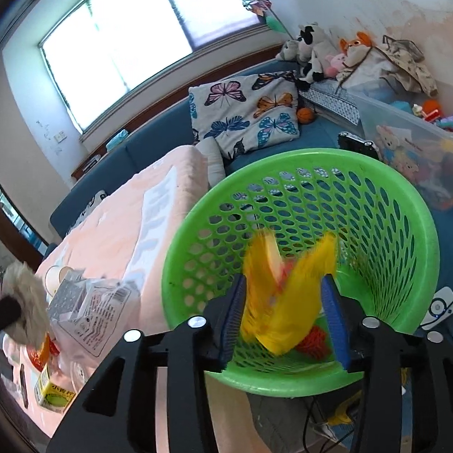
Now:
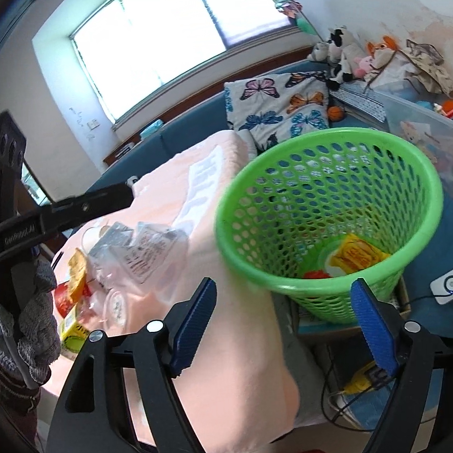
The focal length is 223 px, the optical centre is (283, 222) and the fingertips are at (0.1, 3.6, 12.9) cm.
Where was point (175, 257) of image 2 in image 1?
[127, 320]
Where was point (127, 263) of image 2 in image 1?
[78, 336]
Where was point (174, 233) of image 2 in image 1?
[124, 290]
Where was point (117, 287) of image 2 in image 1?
[76, 359]
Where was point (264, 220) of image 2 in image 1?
[223, 264]
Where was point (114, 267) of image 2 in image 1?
[68, 341]
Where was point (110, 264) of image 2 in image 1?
[63, 338]
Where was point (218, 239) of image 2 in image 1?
[165, 309]
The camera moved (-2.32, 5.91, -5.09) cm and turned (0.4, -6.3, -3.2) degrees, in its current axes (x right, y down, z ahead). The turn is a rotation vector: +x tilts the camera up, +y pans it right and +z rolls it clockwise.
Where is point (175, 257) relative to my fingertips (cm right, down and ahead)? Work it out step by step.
In image 1: (127, 320)
Lens distortion: too large to triangulate
Estimated depth ≈ 25.5 cm
Right of the camera ≈ -13.6 cm
Down from the camera ≈ 4.4 cm
From the fingertips = (right, down, depth) - fingertips = (-13.6, 4.4, 25.5) - (0.1, 3.6, 12.9) = (-13.7, 0.8, 12.6) cm
Between the fingers? no
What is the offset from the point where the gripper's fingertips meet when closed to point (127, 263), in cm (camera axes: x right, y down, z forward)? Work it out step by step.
In image 1: (78, 336)
Lens distortion: too large to triangulate
Estimated depth ≈ 20.1 cm
Right of the camera ≈ -17.5 cm
Down from the camera ≈ 4.5 cm
From the fingertips = (right, down, depth) - fingertips = (-17.5, 4.5, 20.1) - (0.1, 3.6, 12.9) = (-17.6, 0.9, 7.2) cm
Between the fingers? no
